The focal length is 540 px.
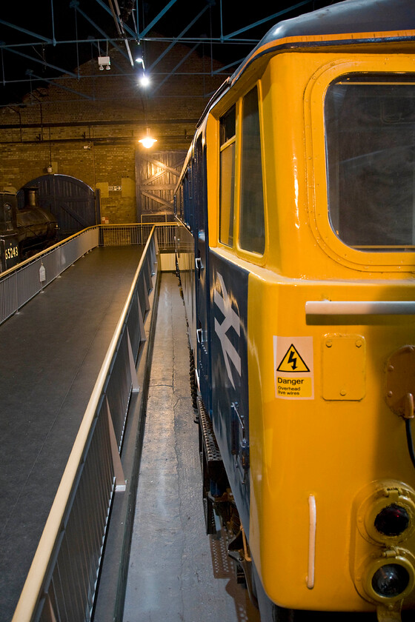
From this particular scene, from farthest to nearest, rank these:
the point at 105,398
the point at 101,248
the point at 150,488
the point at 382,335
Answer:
the point at 101,248, the point at 150,488, the point at 105,398, the point at 382,335

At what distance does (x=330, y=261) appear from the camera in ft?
6.52

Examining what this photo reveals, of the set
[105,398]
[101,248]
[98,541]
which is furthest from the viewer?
[101,248]

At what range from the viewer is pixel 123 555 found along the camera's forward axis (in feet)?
12.4

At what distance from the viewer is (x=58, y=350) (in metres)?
8.24

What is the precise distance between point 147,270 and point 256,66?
10440 millimetres

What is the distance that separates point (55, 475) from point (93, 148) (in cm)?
2102

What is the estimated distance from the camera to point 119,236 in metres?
23.9

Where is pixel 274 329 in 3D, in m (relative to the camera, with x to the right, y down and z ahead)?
(0.23, 0.07, 1.85)

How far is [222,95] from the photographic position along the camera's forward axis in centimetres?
295

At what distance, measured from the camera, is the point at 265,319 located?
1.90 metres

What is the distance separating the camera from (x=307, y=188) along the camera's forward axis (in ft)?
6.51

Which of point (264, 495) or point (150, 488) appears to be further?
point (150, 488)

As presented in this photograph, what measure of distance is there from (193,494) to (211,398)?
1720 millimetres

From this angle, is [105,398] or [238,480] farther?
[105,398]

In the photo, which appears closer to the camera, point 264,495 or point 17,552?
point 264,495

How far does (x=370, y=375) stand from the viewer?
1893mm

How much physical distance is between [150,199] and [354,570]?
22.1m

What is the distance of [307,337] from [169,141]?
23183 millimetres

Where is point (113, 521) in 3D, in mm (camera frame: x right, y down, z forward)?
(-713, 1592, 4051)

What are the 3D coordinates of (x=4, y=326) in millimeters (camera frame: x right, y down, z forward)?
(-3642, 286, 9641)

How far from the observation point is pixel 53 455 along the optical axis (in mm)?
5141

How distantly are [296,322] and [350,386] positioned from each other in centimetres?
30
